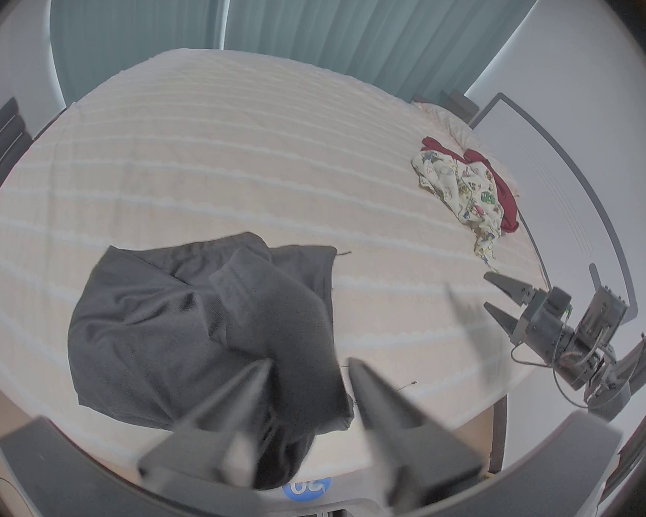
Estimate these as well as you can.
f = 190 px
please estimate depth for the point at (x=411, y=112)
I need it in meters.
0.827m
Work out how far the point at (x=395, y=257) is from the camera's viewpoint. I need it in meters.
0.311m
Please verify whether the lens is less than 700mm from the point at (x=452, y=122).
No
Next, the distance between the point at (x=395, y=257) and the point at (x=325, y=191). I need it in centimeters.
15.9cm
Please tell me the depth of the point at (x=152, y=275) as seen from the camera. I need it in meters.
0.160m
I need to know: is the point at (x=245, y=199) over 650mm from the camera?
No
